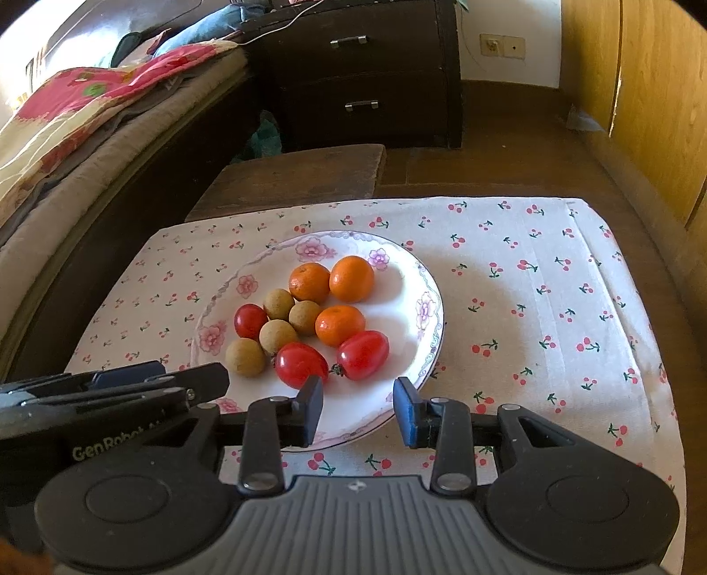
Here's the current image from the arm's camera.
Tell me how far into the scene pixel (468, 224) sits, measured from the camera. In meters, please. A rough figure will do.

0.29 meters from the camera.

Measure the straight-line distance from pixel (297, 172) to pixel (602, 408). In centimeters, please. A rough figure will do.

43 centimeters or so.

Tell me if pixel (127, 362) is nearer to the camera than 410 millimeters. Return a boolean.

True

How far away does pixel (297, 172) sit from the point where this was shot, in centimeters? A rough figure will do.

It's roughly 42 centimeters from the lens.

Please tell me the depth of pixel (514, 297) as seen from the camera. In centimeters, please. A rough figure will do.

It's roughly 24 centimeters from the lens.

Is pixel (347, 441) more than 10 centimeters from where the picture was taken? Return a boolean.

True

